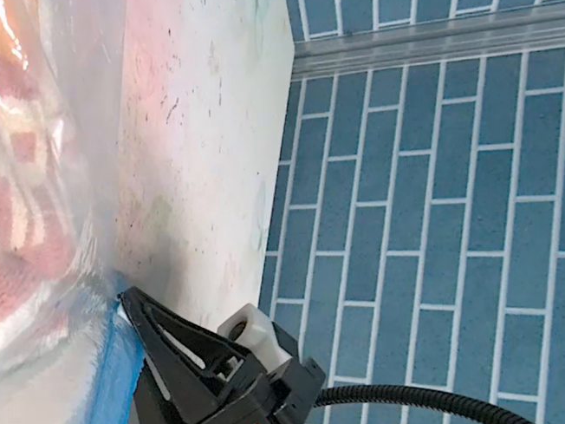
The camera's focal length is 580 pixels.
[request] Which lies at a shorter distance from the camera: the spot at (122, 83) or the spot at (415, 351)? Tell me briefly.
[reply] That would be the spot at (122, 83).
[request] the depth at the spot at (135, 217) (cm)? Tell me briefly.
[reply] I'd say 37.3 cm.
[request] dist the spot at (135, 217) to the spot at (466, 74) (cm)? Tell me briefly.
[reply] I get 65.6 cm.
[request] From where the camera stands, is the spot at (369, 90) or the spot at (512, 380) closer? Tell me briefly.
[reply] Closer: the spot at (512, 380)
[request] Which is closest to the camera between the spot at (207, 299) and the spot at (466, 74)? Tell me briefly.
[reply] The closer one is the spot at (207, 299).
[request] Calculate the distance from the spot at (512, 380) to the spot at (122, 83). (in cm) Tell me briefly.
[reply] I get 61.2 cm.
